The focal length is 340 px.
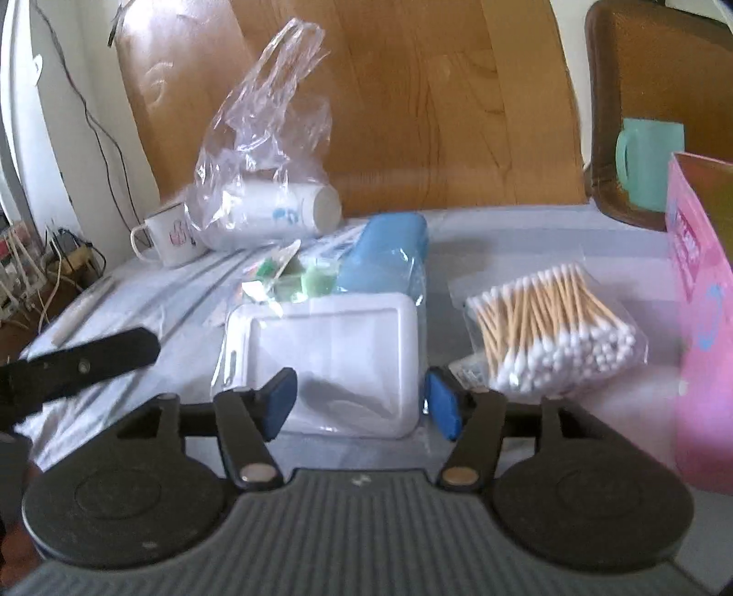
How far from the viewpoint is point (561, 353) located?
0.120m

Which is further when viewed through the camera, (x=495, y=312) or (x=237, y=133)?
(x=237, y=133)

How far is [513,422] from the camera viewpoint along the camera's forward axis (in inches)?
3.23

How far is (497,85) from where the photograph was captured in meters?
0.342

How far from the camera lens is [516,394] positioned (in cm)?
13.3

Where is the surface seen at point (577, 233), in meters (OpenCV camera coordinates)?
(0.207, -0.056, 0.271)

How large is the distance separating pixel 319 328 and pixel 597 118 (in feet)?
1.354

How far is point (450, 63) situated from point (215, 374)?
42.3 cm

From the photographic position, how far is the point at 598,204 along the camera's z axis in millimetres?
326

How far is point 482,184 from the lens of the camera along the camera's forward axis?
16.63 inches

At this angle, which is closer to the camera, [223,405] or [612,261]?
[223,405]

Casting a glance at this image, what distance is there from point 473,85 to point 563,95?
4.68 inches

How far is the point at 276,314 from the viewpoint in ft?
0.596

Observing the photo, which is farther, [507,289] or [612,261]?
[612,261]

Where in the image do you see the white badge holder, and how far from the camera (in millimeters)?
(335, 362), 162 millimeters

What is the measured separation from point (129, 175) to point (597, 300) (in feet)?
2.902

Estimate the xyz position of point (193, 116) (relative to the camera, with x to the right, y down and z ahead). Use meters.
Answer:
(-0.300, -0.323, 0.512)

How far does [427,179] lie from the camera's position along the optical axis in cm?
44.7
